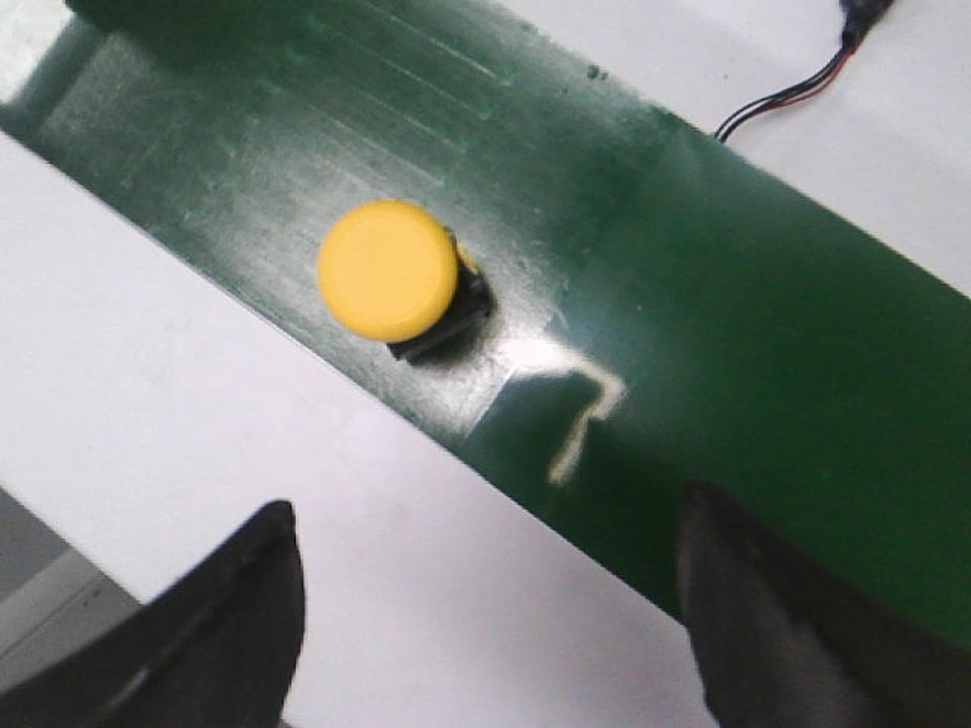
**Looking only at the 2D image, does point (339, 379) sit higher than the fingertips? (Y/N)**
Y.

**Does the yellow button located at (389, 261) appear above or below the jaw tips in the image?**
Above.

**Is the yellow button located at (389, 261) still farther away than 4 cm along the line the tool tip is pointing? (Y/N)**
Y.

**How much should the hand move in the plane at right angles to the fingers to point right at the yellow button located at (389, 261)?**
Left 2.4 cm and up 2.7 cm.

